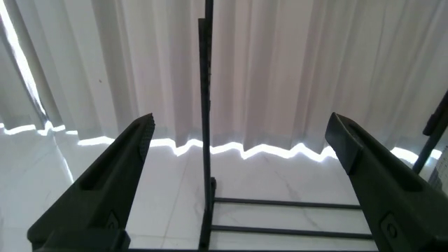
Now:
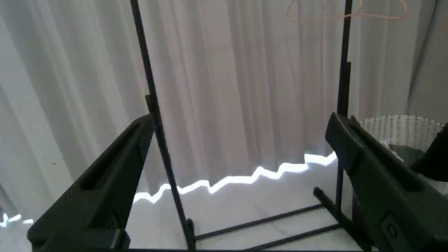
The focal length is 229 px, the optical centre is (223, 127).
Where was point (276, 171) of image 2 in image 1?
[319, 152]
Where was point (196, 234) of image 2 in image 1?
[217, 195]
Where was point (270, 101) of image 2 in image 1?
[339, 72]
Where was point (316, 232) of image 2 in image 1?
[353, 235]
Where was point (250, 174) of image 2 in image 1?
[289, 148]
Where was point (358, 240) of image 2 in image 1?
out of view
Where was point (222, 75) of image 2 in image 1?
[290, 27]
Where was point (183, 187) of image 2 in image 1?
[215, 146]
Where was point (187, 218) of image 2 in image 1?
[211, 177]
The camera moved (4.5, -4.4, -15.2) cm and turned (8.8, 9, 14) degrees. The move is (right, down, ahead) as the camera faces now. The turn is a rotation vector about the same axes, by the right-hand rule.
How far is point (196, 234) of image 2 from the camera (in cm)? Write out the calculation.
Same point in image 1: (217, 195)
Lens distortion: small
Corrected for the turn = (217, 195) rotated by (-8.8, -9, -14) degrees = (202, 240)
Disparity in x = 202 - 196 = 6 px, too small to triangulate
Estimated depth: about 111.7 cm
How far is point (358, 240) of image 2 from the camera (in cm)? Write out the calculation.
Same point in image 1: out of view, so can't triangulate
Estimated depth: about 96.2 cm
